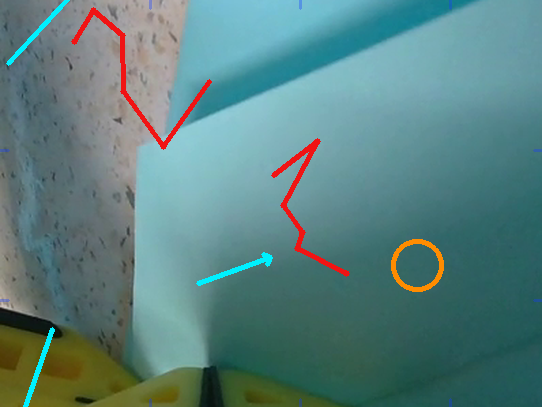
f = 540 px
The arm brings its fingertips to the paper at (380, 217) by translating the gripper 1.9 centimeters right, 4.3 centimeters up and 1.5 centimeters back.
